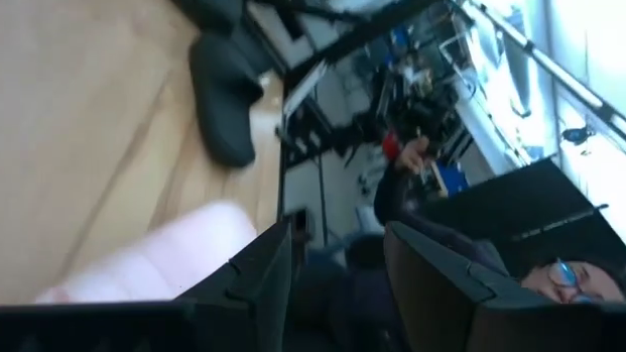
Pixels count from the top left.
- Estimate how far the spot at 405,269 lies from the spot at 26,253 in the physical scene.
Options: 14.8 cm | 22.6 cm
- 22.6 cm
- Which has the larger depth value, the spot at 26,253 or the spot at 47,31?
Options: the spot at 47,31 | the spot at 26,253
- the spot at 47,31
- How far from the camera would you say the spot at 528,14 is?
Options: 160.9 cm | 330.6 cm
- 330.6 cm
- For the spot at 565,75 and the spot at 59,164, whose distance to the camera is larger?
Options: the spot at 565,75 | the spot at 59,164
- the spot at 565,75
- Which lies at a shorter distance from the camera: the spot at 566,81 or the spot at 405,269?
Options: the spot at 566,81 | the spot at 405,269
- the spot at 405,269
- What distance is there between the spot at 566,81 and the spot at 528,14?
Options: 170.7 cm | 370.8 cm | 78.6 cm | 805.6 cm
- 78.6 cm
